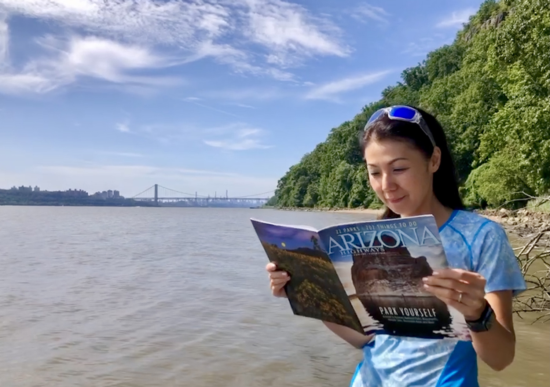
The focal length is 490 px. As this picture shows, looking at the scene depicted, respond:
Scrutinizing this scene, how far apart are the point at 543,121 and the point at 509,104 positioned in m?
2.91

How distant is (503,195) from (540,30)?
1035 centimetres

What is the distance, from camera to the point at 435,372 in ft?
4.53

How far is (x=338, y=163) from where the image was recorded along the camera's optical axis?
242 ft

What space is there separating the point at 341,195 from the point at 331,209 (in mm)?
3866

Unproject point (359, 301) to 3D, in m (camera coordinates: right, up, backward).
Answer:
(0.25, -0.32, -1.43)

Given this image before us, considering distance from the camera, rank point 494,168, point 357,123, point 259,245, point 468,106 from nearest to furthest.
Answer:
point 259,245 → point 494,168 → point 468,106 → point 357,123

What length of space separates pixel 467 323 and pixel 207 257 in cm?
1375

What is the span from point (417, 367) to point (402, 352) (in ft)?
0.19

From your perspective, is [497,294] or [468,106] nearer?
[497,294]

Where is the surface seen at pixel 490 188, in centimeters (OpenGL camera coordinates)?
(1080, 25, -2459)

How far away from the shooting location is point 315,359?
512 cm

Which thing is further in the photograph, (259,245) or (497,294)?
(259,245)

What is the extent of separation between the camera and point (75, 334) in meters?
6.14

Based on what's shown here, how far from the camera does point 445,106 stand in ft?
132

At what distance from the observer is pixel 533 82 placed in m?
17.0

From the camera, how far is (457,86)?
129 feet

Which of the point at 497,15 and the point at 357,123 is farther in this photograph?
the point at 357,123

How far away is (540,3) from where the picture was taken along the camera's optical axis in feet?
49.9

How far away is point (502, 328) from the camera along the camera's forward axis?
1.29 m

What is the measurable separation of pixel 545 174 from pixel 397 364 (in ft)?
67.3

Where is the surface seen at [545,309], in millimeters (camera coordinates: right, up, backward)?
(3131, -1338, -5680)

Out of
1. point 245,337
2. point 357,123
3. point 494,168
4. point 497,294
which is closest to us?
point 497,294
